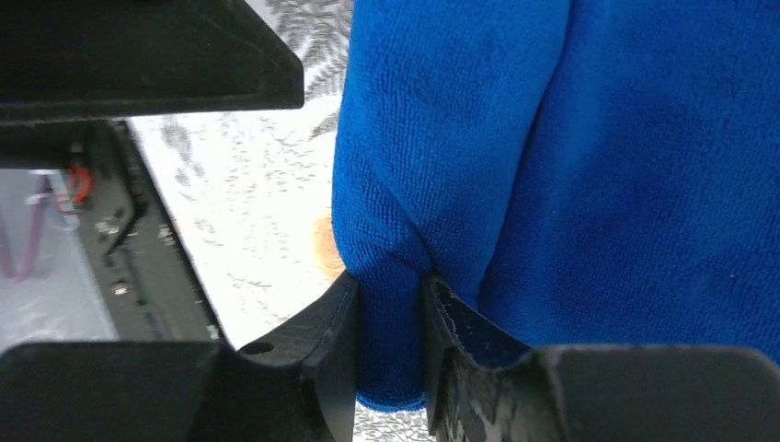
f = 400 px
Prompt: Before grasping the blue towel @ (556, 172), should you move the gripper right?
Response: yes

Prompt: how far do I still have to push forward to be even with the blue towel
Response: approximately 0.013 metres

